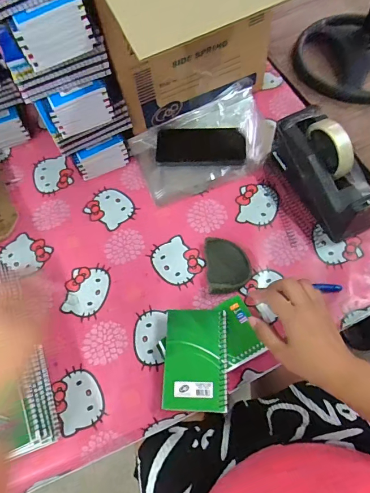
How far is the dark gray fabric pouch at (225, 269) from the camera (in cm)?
55.1
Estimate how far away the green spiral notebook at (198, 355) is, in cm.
48.5
